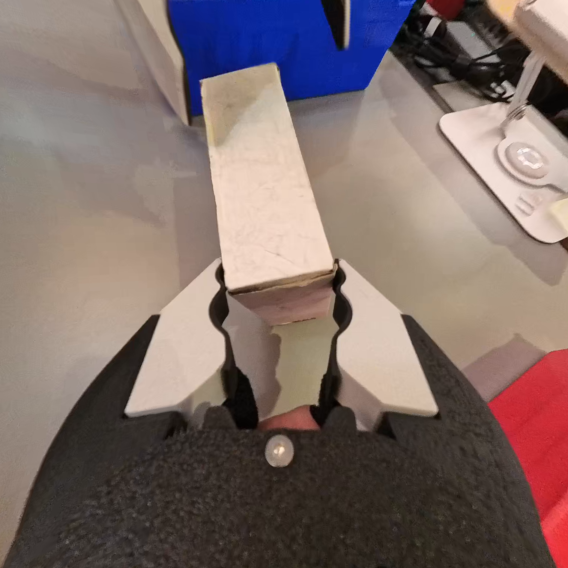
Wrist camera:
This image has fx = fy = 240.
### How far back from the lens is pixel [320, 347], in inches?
8.4 inches.

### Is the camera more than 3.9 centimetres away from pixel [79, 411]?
yes

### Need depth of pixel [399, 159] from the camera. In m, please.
Pixel [399, 159] sits about 0.313 metres away.

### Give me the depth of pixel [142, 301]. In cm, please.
I'd estimate 20.5 centimetres.

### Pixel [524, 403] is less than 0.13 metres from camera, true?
no

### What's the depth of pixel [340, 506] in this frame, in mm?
Approximately 42 millimetres.

